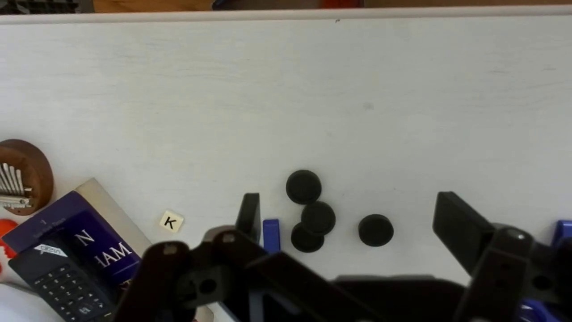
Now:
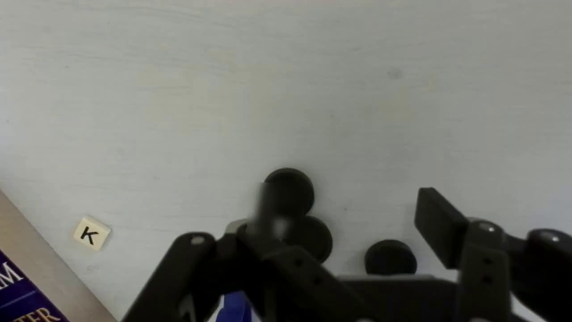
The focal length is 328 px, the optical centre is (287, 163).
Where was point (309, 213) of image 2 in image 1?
[318, 199]
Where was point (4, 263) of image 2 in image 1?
[120, 242]
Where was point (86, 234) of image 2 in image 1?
[168, 222]
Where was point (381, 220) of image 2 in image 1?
[368, 201]
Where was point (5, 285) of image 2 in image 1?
[119, 258]
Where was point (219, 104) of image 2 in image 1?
[255, 131]
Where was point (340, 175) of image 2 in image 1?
[338, 172]
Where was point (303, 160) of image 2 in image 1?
[312, 164]
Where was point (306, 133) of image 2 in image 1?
[313, 146]
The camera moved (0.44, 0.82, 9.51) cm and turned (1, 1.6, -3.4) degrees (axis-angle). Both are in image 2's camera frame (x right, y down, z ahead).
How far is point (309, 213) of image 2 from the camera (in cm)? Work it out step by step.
Match in image 1: (318, 199)
Lens distortion: small
Without the rotation = (318, 199) rotated by (-1, -1.6, 3.4) degrees = (306, 206)
Disparity in y = 206 - 213 = -7 px, too small to triangulate
Depth: about 20.2 cm
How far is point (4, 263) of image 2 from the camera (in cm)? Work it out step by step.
Match in image 1: (120, 242)
Lens distortion: small
Without the rotation = (120, 242) rotated by (-1, -1.6, 3.4) degrees = (103, 239)
Disparity in x = 103 - 4 = 99 px
Pixels from centre = 103 - 287 = -184 px
Depth = (focal length * move right - pixels from centre * move ahead) / disparity = (328 * 0.44 - (-184) * 9.51) / 99 = (144.32 - (-1749.84)) / 99 = 1894.16 / 99 = 19.1 cm
